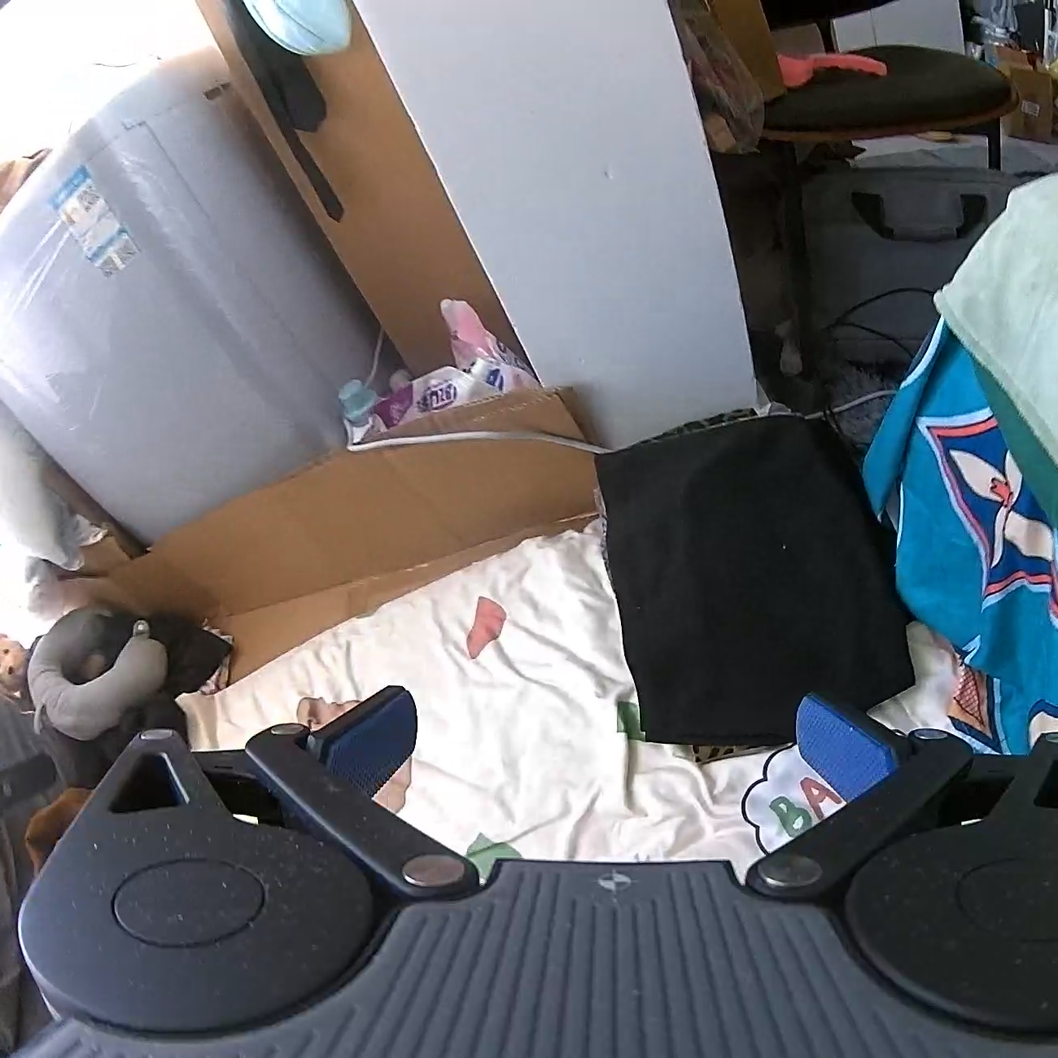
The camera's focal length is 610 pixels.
what is distance of the garment at pixel <747, 556> to the camera
Report lengths in millimetres. Digits only.
582
How wide should I open the fingers to get around the garment at pixel <747, 556>? Report lengths in millimetres. Digits only.
278
Estimate the true distance between the white bed sheet at pixel <526, 762> and the garment at pixel <747, 556>. Report lengths in millimetres. Digits only.
320
